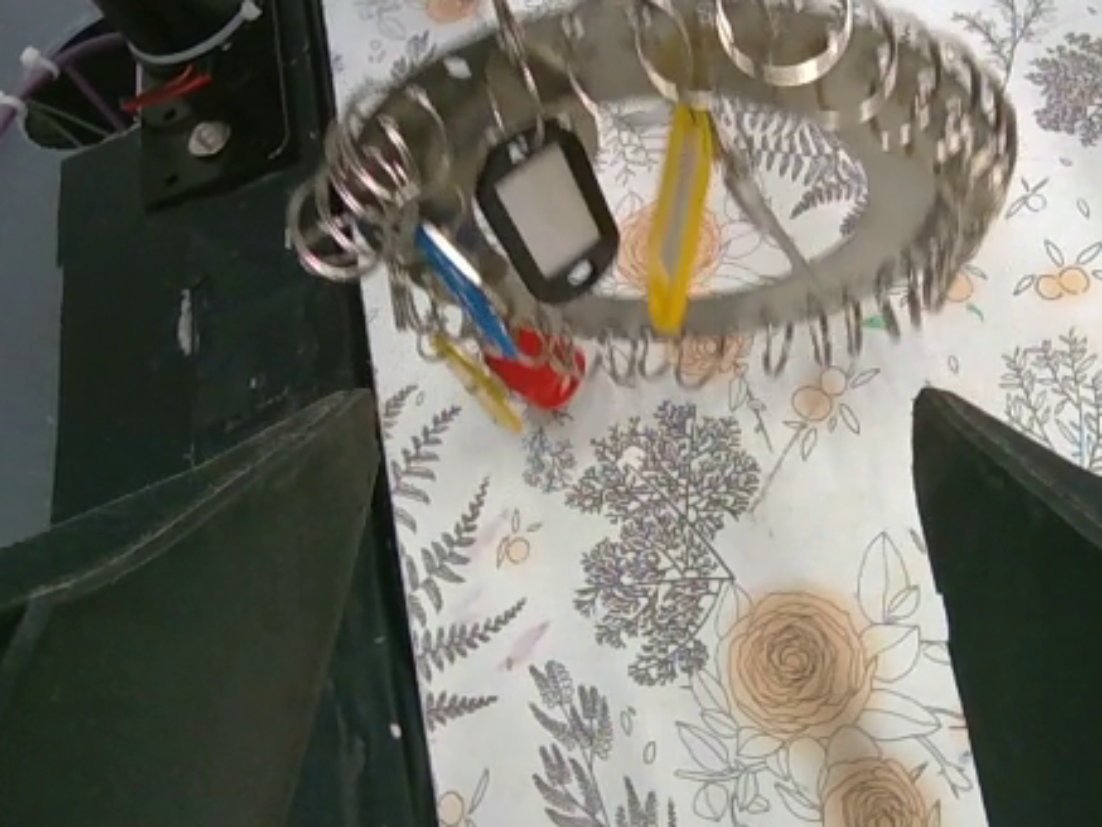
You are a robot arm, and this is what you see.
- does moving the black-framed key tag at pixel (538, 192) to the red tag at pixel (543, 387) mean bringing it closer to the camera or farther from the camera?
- Farther.
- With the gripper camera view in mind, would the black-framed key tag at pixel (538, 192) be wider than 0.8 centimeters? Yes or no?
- Yes.
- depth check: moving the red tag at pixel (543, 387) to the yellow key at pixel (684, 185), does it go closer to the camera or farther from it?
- Closer.
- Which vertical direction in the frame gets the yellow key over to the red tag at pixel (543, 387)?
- Down.
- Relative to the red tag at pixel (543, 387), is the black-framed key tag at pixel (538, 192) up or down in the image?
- Up.
